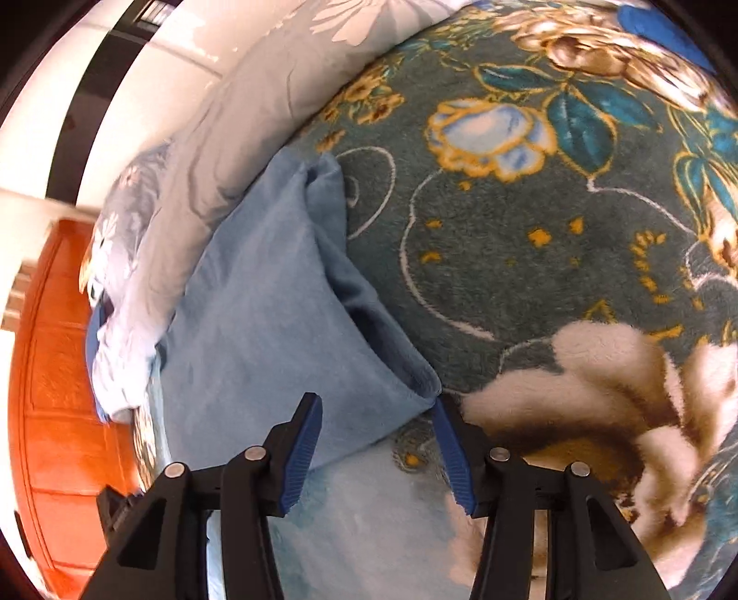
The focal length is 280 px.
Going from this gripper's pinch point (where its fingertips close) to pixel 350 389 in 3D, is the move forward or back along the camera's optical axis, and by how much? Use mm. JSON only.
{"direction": "forward", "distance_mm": 28}

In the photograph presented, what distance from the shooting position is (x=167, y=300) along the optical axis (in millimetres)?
389

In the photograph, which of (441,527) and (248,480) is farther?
(441,527)

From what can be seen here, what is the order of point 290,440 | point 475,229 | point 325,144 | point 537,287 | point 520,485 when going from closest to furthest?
point 520,485, point 290,440, point 537,287, point 475,229, point 325,144

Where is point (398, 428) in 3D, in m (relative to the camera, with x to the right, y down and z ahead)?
(0.014, 0.062, 0.149)

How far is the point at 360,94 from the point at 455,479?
33.0 cm

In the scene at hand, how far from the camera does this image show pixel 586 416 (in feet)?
0.309

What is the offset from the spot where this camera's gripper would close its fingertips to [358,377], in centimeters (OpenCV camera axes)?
(-0.9, -0.4, 2.4)

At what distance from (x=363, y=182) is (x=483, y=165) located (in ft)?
0.319

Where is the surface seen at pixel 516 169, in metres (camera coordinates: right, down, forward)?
(0.083, -0.087, 0.134)

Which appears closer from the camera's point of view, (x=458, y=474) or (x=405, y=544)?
(x=458, y=474)

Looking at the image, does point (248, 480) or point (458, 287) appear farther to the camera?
point (458, 287)

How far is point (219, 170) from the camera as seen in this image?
296mm

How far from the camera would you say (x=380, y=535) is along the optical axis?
0.466 ft

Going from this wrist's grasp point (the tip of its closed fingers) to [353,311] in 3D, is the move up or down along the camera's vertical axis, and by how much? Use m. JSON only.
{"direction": "up", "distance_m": 0.040}

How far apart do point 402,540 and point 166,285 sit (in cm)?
47.5

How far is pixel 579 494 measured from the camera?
2.04 inches

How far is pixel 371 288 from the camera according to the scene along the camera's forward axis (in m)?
0.171

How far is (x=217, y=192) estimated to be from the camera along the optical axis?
294 mm

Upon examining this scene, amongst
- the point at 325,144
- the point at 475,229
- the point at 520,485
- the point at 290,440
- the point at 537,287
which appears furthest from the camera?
the point at 325,144

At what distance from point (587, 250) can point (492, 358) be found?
0.074 metres

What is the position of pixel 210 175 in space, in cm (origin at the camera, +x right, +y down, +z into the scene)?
(-22.7, -19.8, 30.9)

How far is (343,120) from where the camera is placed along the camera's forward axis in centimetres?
23.9

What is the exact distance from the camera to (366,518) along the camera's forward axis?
150 mm

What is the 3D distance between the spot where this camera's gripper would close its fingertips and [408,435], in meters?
0.038

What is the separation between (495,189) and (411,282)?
7.5 centimetres

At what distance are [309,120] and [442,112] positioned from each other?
0.557ft
